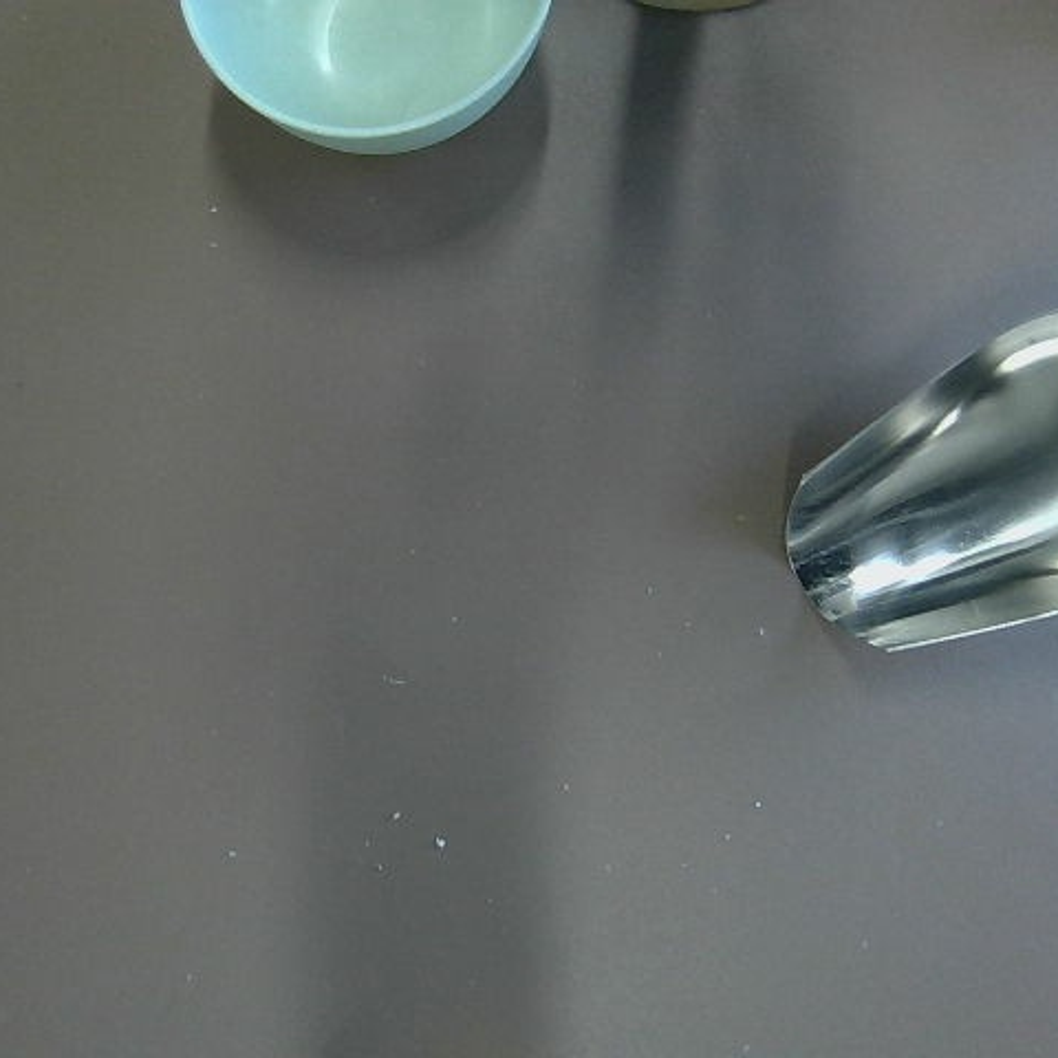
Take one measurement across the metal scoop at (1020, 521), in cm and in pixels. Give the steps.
Actual span ≈ 9.8 cm
Edge pixels: (980, 349), (1043, 617)
Apparent span = √((1043 − 980)² + (617 − 349)²) = 275 px
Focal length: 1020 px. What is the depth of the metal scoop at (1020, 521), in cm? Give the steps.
Depth = focal length × actual span / apparent span = 1020 × 9.8 / 275 = 36.3 cm
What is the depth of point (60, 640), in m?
0.398
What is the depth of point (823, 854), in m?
0.371
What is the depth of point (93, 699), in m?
0.395
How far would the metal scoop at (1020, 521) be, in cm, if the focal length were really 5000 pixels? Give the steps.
Depth = focal length × actual span / apparent span = 5000 × 9.8 / 275 = 178.2 cm
